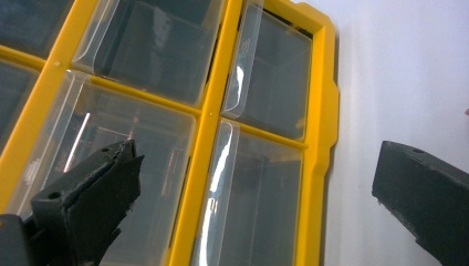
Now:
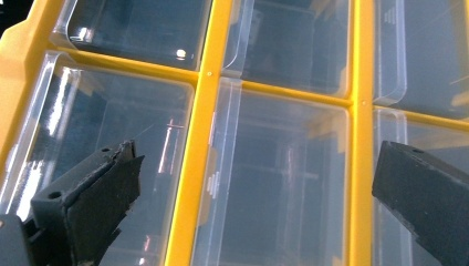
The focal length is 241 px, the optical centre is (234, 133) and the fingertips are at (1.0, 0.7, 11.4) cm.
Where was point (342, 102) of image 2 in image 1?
[192, 110]
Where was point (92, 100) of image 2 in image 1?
out of view
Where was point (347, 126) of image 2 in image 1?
[193, 133]
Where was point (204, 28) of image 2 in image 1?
[63, 19]
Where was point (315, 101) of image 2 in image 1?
[166, 106]
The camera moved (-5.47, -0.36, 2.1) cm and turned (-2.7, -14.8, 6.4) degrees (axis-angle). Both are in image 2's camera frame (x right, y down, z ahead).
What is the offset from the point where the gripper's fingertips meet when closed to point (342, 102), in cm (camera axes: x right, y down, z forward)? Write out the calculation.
In image 1: (192, 110)
Lens distortion: small
With the camera's turn undone = (192, 110) rotated by (2.7, 14.8, -6.4) degrees = (252, 100)
Shift in x = 252 - 342 = -90 px
Pixels from centre = 252 - 234 = 18 px
Depth = (focal length * move right - pixels from centre * move ahead) / shift = (241 * (-5.47) - 18 * 2.1) / (-90) = (-1318.27 - 37.8) / (-90) = -1356.07 / (-90) = 15.1 cm
Right of the camera = (x - centre x) * depth / focal length = (342 - 234) * 15.1 / 241 = 6.8 cm
Down from the camera = (y - centre y) * depth / focal length = (102 - 133) * 15.1 / 241 = -1.9 cm
Offset = (right, down, depth) - fingertips = (6.8, -1.9, 15.1) - (1.0, 0.7, 11.4) = (5.8, -2.6, 3.7) cm
If I closed now, would that point be between the fingertips? no
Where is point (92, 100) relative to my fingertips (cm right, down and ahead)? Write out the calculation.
In image 1: out of view, so can't triangulate
Estimated depth ≈ 13.8 cm
Right of the camera = (x - centre x) * depth / focal length = (92 - 234) * 13.8 / 241 = -8.1 cm
Down from the camera = (y - centre y) * depth / focal length = (100 - 133) * 13.8 / 241 = -1.9 cm
Offset = (right, down, depth) - fingertips = (-8.1, -1.9, 13.8) - (1.0, 0.7, 11.4) = (-9.1, -2.6, 2.4) cm
If I closed now, would that point be between the fingertips? no
